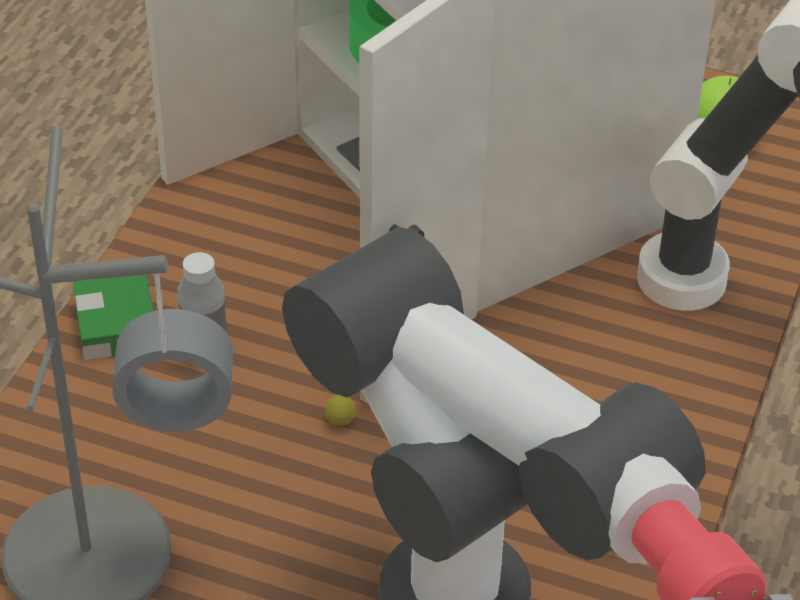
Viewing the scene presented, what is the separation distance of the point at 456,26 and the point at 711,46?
2.08 m

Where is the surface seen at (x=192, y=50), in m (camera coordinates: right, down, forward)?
(-0.216, -0.260, 2.035)

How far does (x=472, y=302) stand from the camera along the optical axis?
6.463ft

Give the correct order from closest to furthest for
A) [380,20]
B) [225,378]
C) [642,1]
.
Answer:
[225,378] → [642,1] → [380,20]

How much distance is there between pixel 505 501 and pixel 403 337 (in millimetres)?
158

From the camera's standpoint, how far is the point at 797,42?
1.73 m

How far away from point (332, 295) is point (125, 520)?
37.0 cm

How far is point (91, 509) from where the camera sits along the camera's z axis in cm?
178.8

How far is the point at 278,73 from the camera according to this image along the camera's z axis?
2125mm

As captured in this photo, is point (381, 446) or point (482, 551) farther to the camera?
point (381, 446)

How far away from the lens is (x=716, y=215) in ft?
6.40

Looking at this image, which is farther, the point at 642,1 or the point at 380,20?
the point at 380,20

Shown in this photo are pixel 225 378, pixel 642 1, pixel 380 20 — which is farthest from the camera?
pixel 380 20

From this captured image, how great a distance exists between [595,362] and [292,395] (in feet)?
1.00

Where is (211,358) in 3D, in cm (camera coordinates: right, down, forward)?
(-15.4, 4.8, 159.7)

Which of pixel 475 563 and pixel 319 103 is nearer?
pixel 475 563

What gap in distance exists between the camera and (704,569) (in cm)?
142.0

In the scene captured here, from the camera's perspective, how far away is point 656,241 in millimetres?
2029

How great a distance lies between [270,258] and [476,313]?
9.08 inches

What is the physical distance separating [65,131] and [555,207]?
1.70m

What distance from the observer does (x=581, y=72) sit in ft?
6.11

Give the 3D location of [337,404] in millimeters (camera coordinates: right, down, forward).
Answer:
(-60, 100, 1865)

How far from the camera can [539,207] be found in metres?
1.95
